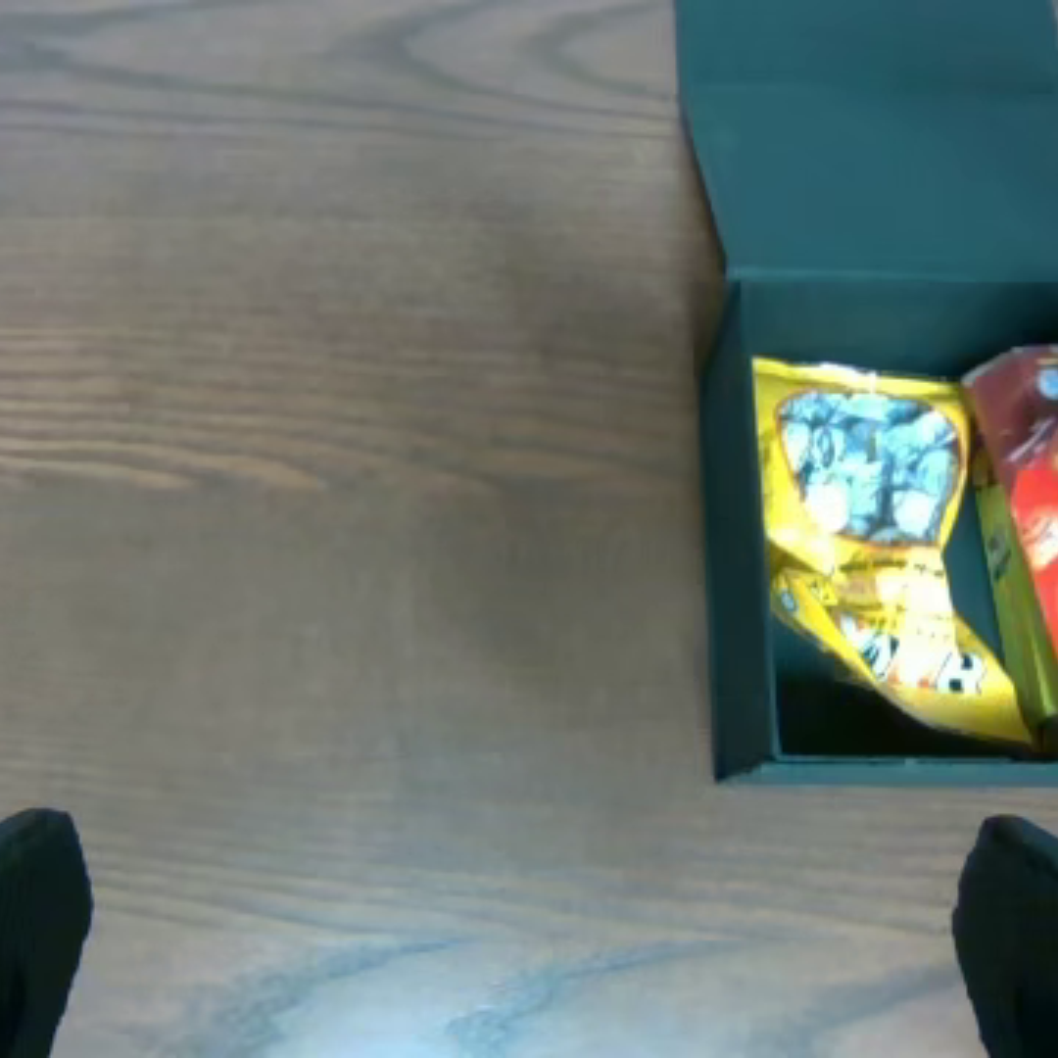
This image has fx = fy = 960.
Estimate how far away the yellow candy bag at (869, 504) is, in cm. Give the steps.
Physical size ≈ 14.2 cm
Endpoints: (843, 370), (910, 713)
Size in pixels = √((910 - 843)² + (713 - 370)²) = 349 px
Depth = focal length × physical size / size in pixels = 960 × 14.2 / 349 = 39.1 cm
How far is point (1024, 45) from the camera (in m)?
0.492
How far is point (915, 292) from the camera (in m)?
0.363
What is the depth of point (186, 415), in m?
0.433
